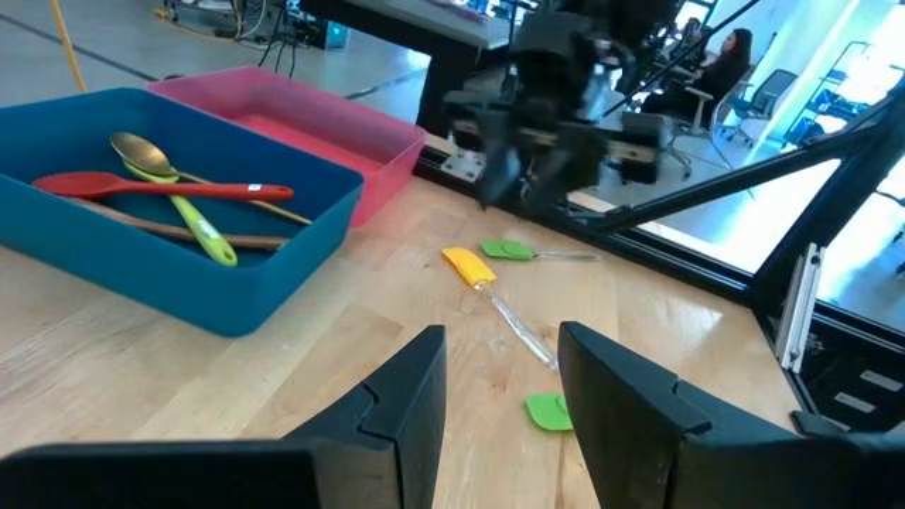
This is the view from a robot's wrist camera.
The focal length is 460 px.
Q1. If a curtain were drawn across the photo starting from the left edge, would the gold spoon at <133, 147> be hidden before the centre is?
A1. Yes

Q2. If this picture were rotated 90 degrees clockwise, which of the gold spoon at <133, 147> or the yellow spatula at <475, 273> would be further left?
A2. The yellow spatula

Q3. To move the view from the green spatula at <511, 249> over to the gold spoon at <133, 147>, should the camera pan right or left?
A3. Left

